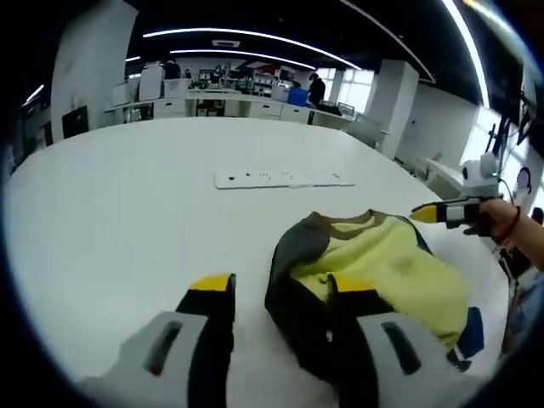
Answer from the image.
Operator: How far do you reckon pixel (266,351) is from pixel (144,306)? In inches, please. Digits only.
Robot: 4.5
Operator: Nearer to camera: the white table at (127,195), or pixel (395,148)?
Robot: white table at (127,195)
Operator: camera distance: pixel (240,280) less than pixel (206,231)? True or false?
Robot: true
